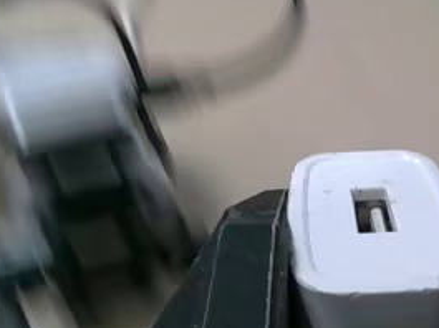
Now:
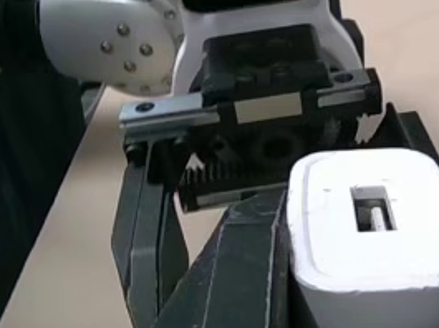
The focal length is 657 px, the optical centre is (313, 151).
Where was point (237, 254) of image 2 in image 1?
on the gripper
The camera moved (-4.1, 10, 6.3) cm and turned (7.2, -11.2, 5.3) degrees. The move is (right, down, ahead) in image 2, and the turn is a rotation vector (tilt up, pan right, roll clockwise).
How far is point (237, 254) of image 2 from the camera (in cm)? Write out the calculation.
Same point in image 1: it moves with the camera, so can't triangulate
Depth by eye ≈ 7.5 cm
